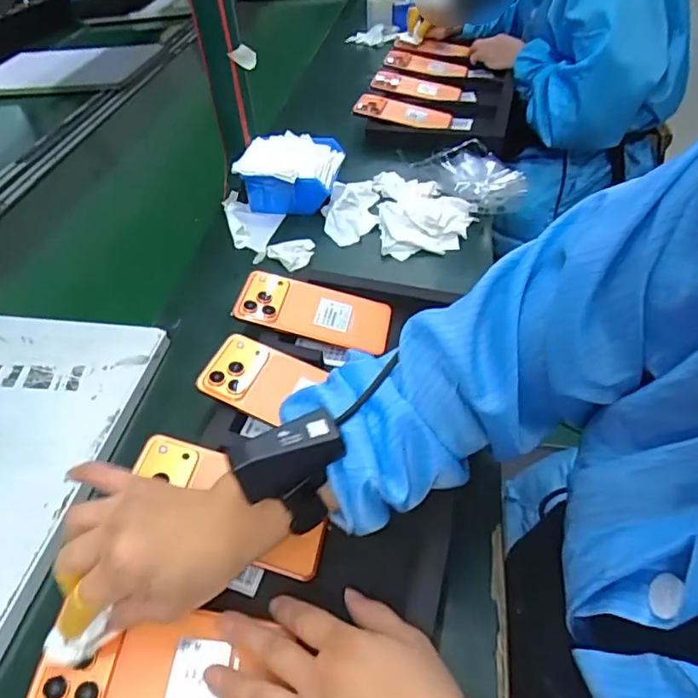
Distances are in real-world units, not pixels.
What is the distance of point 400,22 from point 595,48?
0.531 m

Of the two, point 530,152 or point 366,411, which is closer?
point 366,411

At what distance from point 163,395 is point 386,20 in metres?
1.024

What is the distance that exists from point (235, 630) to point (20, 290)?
1158 mm

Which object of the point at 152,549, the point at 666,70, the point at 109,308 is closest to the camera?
the point at 152,549

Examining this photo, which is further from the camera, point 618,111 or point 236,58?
point 618,111

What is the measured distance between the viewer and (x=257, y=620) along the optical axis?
37.7 cm

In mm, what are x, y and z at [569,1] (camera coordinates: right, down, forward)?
(303, -488, 756)

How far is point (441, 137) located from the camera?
827mm

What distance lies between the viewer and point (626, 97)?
0.805 m

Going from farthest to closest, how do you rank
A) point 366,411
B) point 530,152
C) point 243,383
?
point 530,152
point 243,383
point 366,411

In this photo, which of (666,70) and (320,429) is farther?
(666,70)

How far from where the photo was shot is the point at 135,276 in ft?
4.125

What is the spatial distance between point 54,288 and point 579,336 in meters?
1.268

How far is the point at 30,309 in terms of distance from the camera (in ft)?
4.104

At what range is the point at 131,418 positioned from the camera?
50.1 centimetres

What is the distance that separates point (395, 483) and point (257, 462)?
89mm

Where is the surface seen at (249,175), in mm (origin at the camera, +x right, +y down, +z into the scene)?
(-135, -233, 691)

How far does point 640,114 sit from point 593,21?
16.1 centimetres

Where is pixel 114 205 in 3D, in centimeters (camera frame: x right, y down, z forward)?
(-51.1, -31.2, 109.7)

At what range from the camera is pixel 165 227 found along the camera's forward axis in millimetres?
1160

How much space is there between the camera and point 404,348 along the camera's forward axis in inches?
14.03

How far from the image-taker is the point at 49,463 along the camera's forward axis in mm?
456
